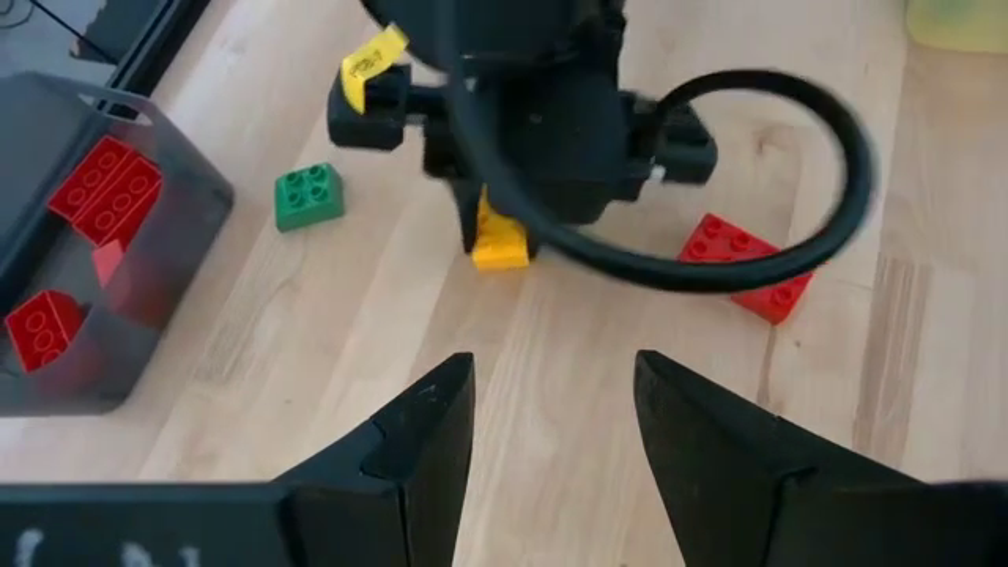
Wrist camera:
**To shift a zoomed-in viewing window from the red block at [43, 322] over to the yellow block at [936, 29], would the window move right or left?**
Right.

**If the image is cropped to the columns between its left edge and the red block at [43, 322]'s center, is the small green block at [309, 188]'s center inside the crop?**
No.

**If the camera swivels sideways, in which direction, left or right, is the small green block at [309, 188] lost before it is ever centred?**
Right.

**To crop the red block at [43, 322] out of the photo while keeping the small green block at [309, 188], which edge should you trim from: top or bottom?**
Bottom.

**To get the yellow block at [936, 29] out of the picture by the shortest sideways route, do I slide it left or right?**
Right.

